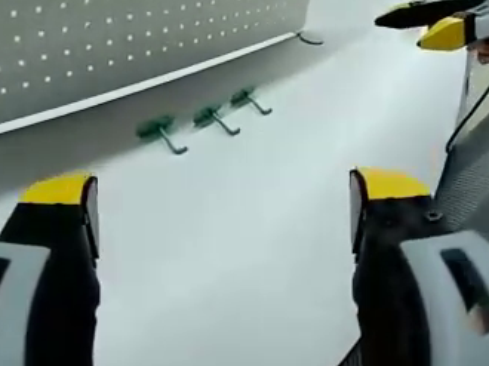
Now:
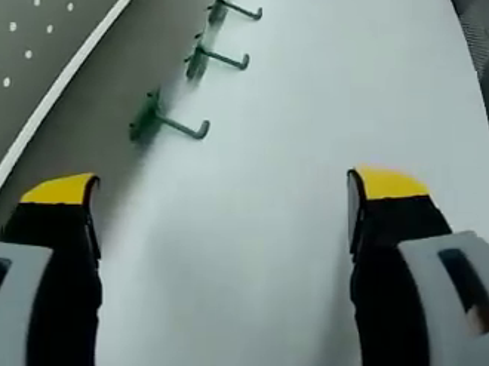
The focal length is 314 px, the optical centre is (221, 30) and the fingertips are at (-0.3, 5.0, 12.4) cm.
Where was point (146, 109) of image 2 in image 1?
[155, 123]
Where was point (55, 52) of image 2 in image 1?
[93, 81]
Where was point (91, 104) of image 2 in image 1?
[113, 115]
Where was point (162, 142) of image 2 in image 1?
[153, 146]
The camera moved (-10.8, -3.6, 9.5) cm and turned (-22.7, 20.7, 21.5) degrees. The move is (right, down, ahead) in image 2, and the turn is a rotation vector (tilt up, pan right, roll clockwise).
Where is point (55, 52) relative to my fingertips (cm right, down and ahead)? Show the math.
In image 1: (93, 81)
Lens distortion: too large to triangulate
Depth by eye ≈ 21.2 cm
Right of the camera ≈ -12.5 cm
Down from the camera ≈ 1.6 cm
From the fingertips = (right, down, depth) - fingertips = (-12.5, 1.6, 21.2) - (-0.3, 5.0, 12.4) = (-12.2, -3.4, 8.8) cm
Between the fingers? no
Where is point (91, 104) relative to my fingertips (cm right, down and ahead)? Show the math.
In image 1: (113, 115)
Lens distortion: too large to triangulate
Depth by eye ≈ 21.5 cm
Right of the camera ≈ -9.7 cm
Down from the camera ≈ 5.5 cm
From the fingertips = (right, down, depth) - fingertips = (-9.7, 5.5, 21.5) - (-0.3, 5.0, 12.4) = (-9.4, 0.5, 9.1) cm
Between the fingers? no
